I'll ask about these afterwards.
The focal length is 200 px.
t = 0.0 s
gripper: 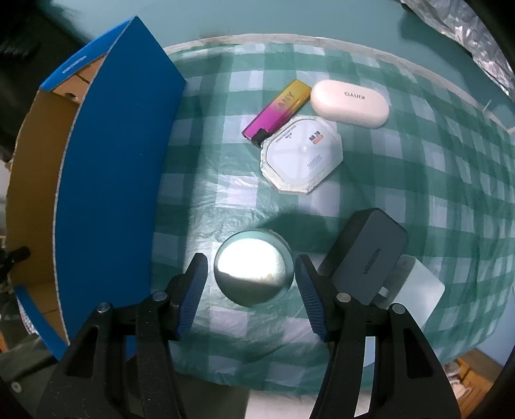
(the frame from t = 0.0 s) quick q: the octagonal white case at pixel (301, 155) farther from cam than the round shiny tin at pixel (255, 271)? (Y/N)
Y.
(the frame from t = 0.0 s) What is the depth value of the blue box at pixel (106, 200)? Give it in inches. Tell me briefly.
It's about 4 inches away.
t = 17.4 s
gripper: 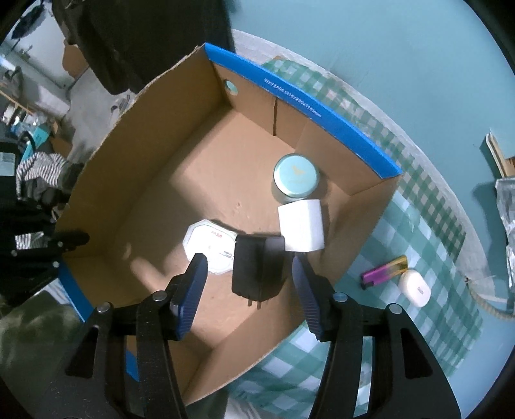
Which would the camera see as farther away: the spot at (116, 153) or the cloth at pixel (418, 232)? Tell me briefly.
The cloth at pixel (418, 232) is the farther one.
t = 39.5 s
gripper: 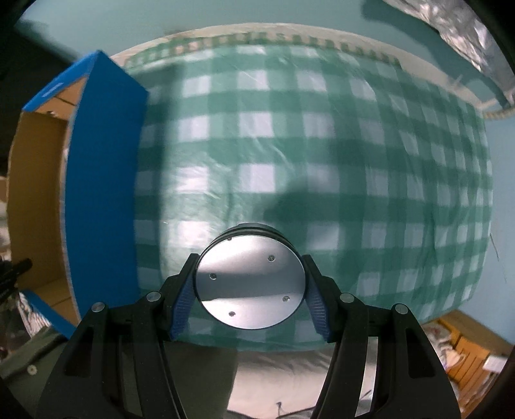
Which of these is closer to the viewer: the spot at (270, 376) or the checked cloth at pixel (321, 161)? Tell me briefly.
The checked cloth at pixel (321, 161) is closer to the camera.
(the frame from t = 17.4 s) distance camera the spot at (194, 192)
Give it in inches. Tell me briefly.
Looks like 10 inches.
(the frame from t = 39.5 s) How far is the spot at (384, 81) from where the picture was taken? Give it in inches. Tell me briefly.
Maybe 7 inches.
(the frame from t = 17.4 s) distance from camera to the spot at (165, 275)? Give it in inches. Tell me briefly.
Roughly 9 inches.
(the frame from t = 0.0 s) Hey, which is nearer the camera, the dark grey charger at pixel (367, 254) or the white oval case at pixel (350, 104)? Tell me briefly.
The dark grey charger, it seems.
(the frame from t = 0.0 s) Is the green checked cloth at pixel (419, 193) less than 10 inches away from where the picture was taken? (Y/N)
Y.
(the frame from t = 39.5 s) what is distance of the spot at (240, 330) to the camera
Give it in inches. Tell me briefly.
Roughly 8 inches from the viewpoint.
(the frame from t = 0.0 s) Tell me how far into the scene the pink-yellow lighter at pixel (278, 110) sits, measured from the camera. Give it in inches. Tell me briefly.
It's about 6 inches away.
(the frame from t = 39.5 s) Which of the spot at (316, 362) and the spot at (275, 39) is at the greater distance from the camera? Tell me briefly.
My answer is the spot at (316, 362).
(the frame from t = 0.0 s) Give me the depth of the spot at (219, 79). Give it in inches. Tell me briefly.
Looks like 7 inches.
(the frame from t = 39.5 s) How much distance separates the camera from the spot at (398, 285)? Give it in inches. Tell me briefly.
It's 7 inches away.
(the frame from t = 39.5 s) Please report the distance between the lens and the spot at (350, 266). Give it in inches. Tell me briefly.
Its depth is about 8 inches.
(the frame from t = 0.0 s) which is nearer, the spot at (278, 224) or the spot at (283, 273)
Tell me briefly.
Closer: the spot at (283, 273)
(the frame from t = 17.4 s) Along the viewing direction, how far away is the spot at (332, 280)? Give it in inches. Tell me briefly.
Somewhere near 5 inches.
